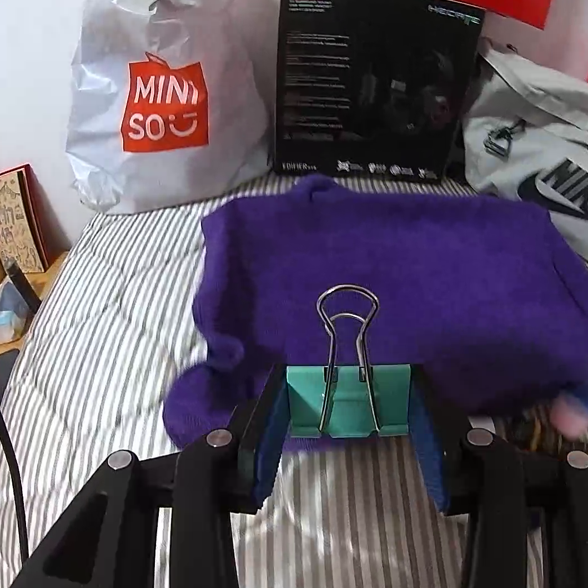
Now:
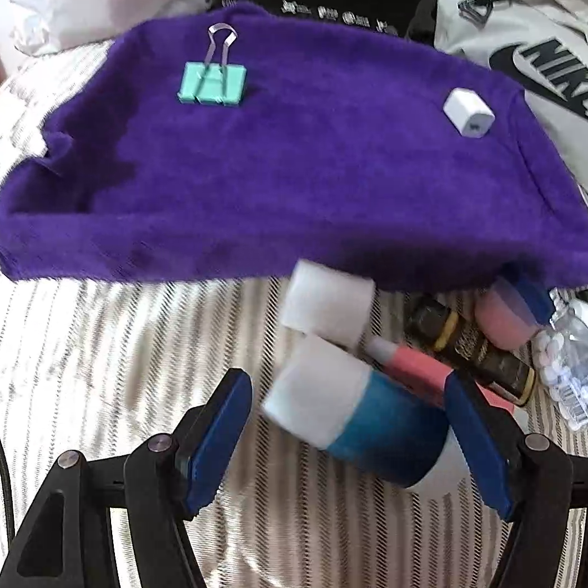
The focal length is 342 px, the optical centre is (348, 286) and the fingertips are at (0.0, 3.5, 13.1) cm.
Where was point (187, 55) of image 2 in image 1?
[282, 234]
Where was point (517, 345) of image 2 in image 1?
[581, 433]
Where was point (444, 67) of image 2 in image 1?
[485, 210]
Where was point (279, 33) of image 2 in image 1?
[355, 207]
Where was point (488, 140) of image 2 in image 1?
[531, 270]
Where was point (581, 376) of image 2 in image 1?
out of view
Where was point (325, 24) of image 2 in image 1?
[381, 185]
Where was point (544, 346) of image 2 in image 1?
out of view
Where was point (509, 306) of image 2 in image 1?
[571, 406]
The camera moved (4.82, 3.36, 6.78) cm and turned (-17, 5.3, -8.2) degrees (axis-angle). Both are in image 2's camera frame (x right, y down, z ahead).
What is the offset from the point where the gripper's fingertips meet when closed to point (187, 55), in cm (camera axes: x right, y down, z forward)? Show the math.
Same point in image 1: (282, 234)
Lens distortion: too large to triangulate
Estimated depth ≈ 18.9 cm
Right of the camera ≈ -11.8 cm
Down from the camera ≈ -17.0 cm
Offset = (right, down, depth) − fingertips = (-11.8, -17.0, 18.9) − (0.0, 3.5, 13.1) = (-11.8, -20.5, 5.8) cm
Would the fingertips close on that exact spot? no
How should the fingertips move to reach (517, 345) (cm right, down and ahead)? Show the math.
Same point in image 1: (581, 433)
Lens distortion: too large to triangulate
Estimated depth ≈ 15.1 cm
Right of the camera ≈ 8.3 cm
Down from the camera ≈ 2.9 cm
Offset = (right, down, depth) − fingertips = (8.3, 2.9, 15.1) − (0.0, 3.5, 13.1) = (8.3, -0.6, 2.0) cm
Would the fingertips close on that exact spot? no
